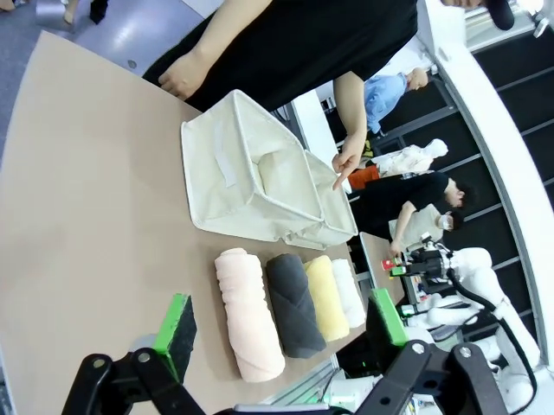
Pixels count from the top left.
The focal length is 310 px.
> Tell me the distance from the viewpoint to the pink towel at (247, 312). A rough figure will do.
0.46 meters from the camera.
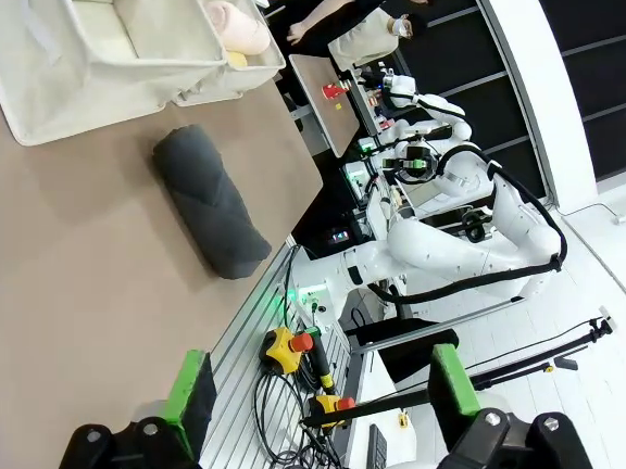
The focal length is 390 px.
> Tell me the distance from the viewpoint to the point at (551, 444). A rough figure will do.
0.08 meters from the camera.
